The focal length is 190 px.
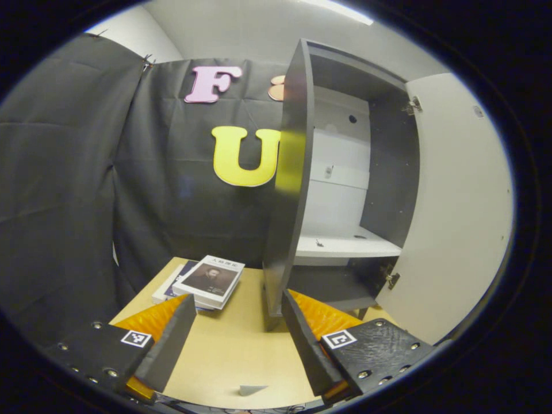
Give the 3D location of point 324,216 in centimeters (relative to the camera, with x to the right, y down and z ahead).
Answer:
(8.6, 1.8, 31.7)

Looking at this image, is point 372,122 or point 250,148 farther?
point 250,148

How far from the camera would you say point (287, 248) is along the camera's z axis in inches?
6.82

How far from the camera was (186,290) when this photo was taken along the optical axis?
0.202 m

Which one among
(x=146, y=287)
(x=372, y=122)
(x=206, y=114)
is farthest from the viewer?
(x=206, y=114)

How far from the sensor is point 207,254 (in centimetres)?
38.0

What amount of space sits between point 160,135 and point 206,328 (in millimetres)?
452

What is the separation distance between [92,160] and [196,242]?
0.341 m

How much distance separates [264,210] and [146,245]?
0.974ft

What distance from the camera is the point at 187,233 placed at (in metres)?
0.365

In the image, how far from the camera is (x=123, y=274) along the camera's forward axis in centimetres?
34.4

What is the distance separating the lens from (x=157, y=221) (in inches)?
13.72

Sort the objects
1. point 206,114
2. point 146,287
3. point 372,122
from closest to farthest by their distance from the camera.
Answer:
point 146,287 < point 372,122 < point 206,114

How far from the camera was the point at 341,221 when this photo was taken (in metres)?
0.323

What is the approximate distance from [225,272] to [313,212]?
0.612 feet

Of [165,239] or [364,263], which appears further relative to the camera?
[165,239]

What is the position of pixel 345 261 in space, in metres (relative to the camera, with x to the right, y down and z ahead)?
(0.142, 0.118, 0.332)

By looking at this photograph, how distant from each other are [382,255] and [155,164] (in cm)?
45.8

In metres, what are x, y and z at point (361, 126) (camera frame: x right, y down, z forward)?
(0.178, -0.177, 0.304)

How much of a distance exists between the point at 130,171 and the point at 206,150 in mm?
194

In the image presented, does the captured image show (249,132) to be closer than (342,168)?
No

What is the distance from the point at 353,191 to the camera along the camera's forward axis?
1.041 ft

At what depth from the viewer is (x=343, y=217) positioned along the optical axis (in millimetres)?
322
